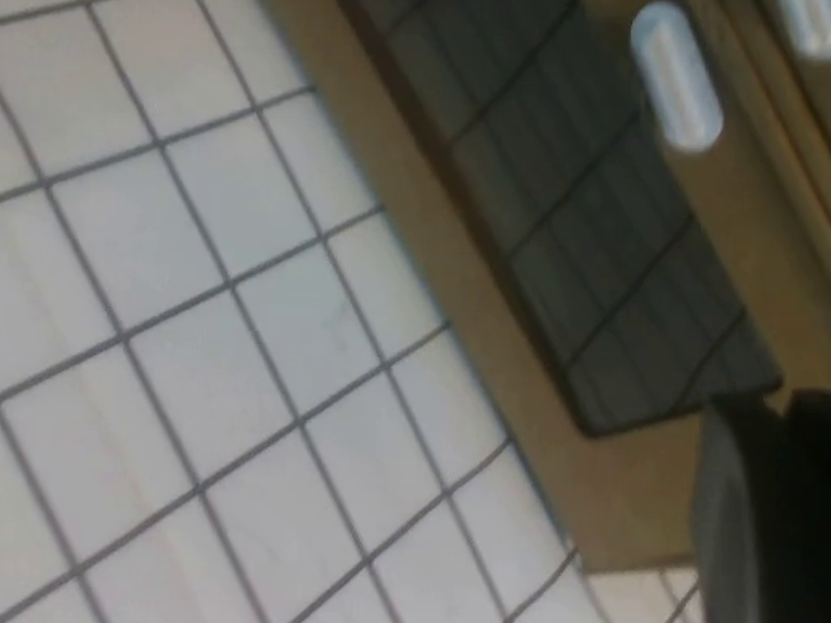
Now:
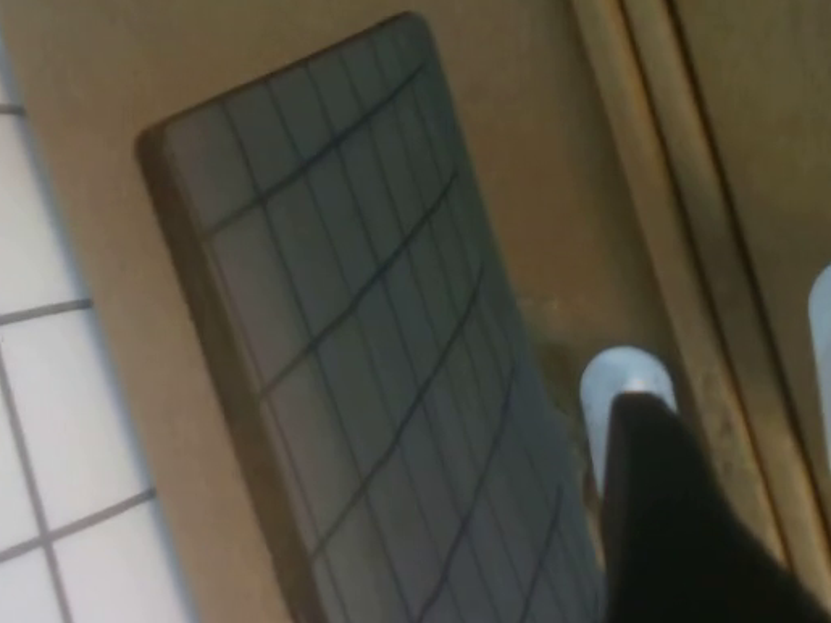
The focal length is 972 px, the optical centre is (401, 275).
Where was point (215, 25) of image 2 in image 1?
out of view
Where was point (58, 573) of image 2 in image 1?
[337, 256]
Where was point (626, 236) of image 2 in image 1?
out of view
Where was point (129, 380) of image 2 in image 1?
[352, 128]
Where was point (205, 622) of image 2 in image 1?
[436, 277]
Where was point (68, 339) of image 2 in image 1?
[307, 112]
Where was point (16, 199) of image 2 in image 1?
[253, 25]
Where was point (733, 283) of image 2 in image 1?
out of view
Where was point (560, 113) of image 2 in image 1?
out of view
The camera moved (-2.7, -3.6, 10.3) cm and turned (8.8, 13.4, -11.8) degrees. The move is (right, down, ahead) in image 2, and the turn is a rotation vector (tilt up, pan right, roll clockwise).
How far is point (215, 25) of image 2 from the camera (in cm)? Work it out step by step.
Same point in image 1: out of view, so can't triangulate
Depth by eye ~ 20.1 cm
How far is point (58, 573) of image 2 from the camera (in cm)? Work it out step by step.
Same point in image 1: (337, 256)
Lens distortion: small
Without the rotation = (337, 256) rotated by (-8.8, -13.4, 11.8) degrees = (90, 370)
Shift in y = 370 - 573 = -203 px
Pixels from centre = 370 - 275 = 95 px
Depth = (focal length * move down - pixels from centre * move ahead) / shift = (972 * (-3.6) - 95 * 10.3) / (-203) = (-3499.2 - 978.5) / (-203) = -4477.7 / (-203) = 22.1 cm
